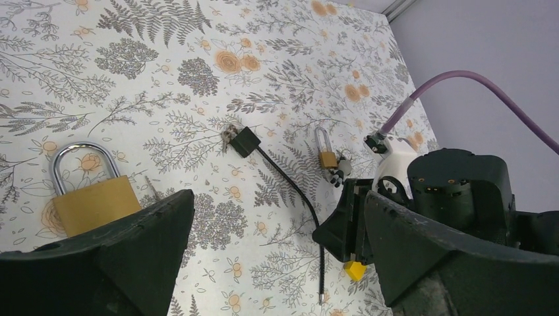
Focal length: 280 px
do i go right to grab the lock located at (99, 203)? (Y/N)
N
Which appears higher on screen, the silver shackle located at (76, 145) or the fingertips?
The silver shackle located at (76, 145) is higher in the photo.
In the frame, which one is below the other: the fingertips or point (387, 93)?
The fingertips appear below point (387, 93) in the frame.
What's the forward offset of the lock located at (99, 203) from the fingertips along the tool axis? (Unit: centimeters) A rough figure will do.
The lock located at (99, 203) is 6 centimetres ahead.
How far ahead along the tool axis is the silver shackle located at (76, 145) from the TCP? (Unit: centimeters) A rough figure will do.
Estimated 12 centimetres.
